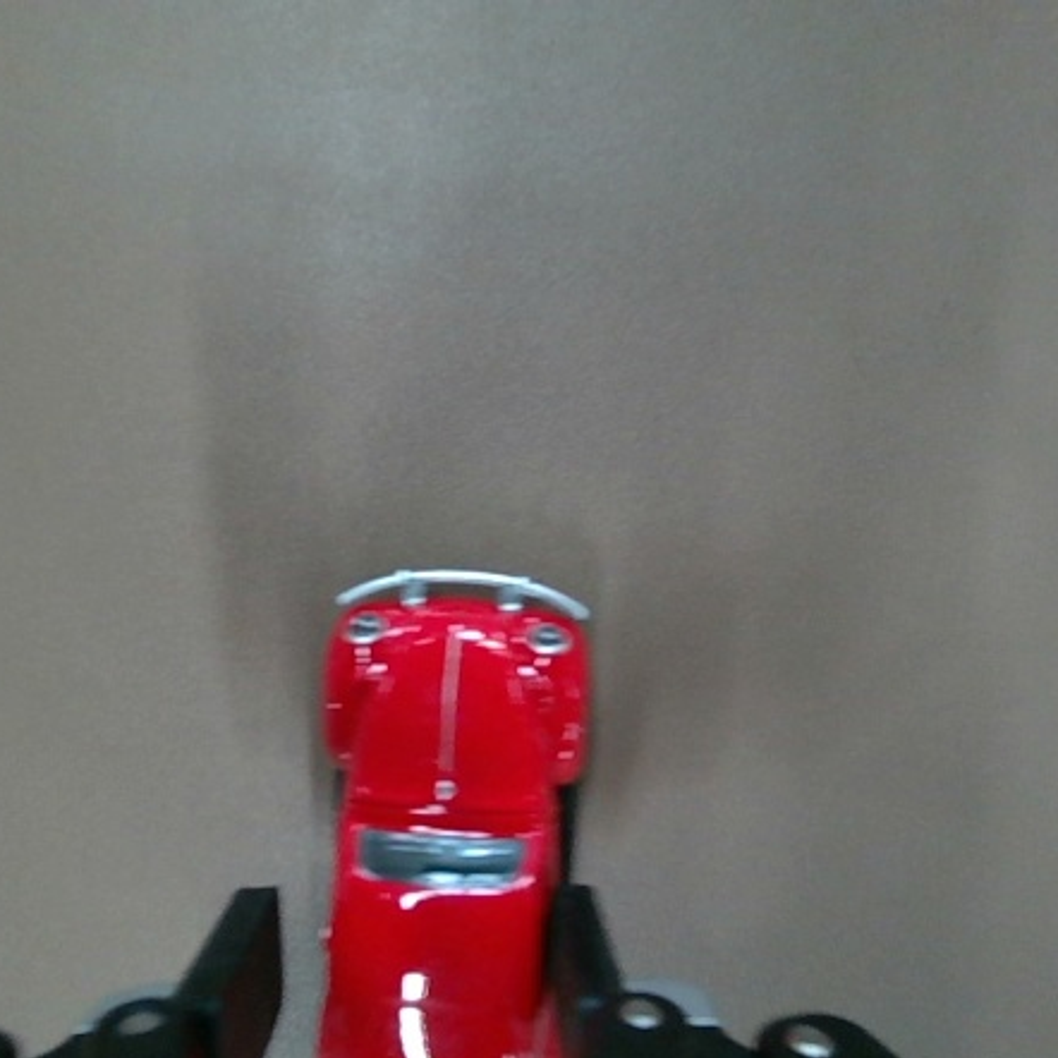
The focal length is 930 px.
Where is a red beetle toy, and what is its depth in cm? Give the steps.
Location: (455, 692)
Opposite edges: (336, 857), (561, 863)
Apparent size = sqrt((561 - 336)**2 + (863 - 857)**2) = 225 px
True size ~ 3.5 cm
Depth = focal length * true size / apparent size = 930 * 3.5 / 225 = 14.5 cm
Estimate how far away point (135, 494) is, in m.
0.172
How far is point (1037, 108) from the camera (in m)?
0.156
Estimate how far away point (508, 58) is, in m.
0.159
